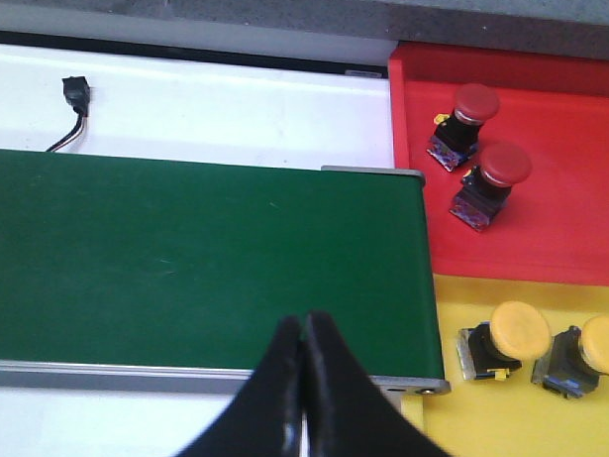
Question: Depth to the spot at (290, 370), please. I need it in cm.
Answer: 8.6 cm

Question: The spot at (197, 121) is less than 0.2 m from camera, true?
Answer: no

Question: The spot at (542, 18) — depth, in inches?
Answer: 16.9 in

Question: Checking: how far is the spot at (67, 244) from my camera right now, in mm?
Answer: 318 mm

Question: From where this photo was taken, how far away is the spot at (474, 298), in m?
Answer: 0.385 m

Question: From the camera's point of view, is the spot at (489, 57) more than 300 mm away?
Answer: yes

